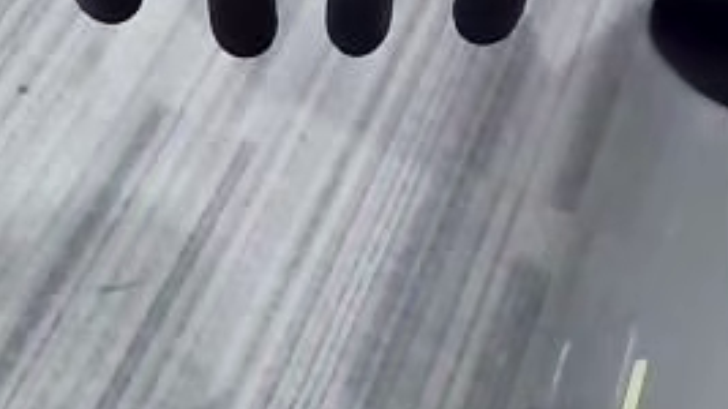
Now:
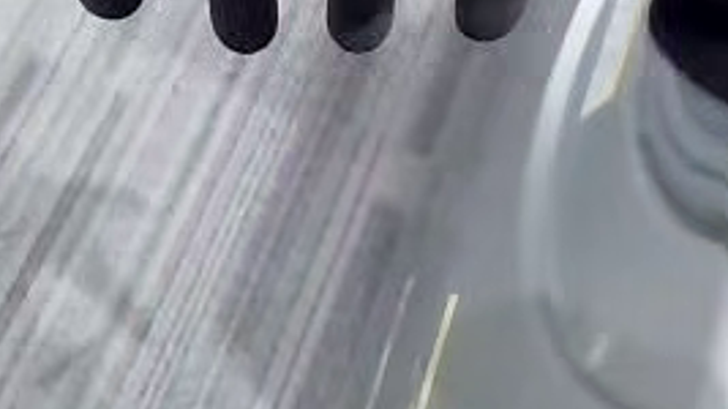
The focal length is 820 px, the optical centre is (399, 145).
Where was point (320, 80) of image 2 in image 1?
[453, 130]
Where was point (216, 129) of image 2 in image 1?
[343, 177]
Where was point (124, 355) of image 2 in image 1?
out of view
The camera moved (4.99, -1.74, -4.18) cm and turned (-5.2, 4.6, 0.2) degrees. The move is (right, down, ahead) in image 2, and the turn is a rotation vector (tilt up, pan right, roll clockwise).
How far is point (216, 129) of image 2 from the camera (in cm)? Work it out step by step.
In image 1: (343, 177)
Lens distortion: small
Corrected for the turn = (343, 177) rotated by (5.2, -4.6, -0.2) degrees = (276, 103)
Shift in x = 276 - 216 = 60 px
Pixels from centre = 276 - 399 = -123 px
Depth = (focal length * move right - pixels from centre * move ahead) / shift = (820 * 4.99 - (-123) * (-4.18)) / 60 = (4091.8 - 514.14) / 60 = 3577.66 / 60 = 59.6 cm
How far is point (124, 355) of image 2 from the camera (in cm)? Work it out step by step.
In image 1: out of view, so can't triangulate
Depth by eye: about 54.6 cm
